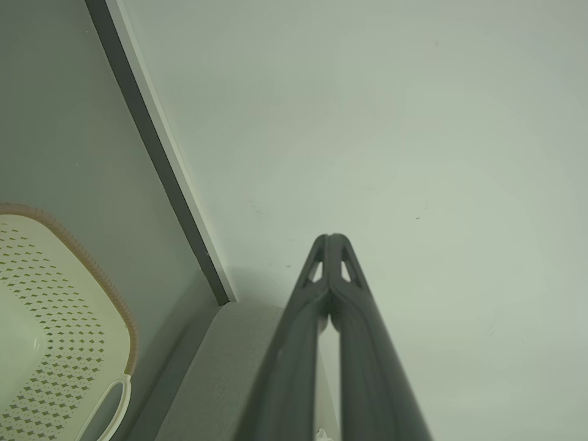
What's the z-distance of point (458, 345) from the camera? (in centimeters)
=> 83.0 cm
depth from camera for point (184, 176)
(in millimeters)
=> 697 mm
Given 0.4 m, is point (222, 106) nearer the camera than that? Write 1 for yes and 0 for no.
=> 0
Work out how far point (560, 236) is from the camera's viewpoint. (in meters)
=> 0.595 m
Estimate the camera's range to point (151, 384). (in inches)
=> 25.8 in
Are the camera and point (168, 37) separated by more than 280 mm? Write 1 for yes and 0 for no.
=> 1
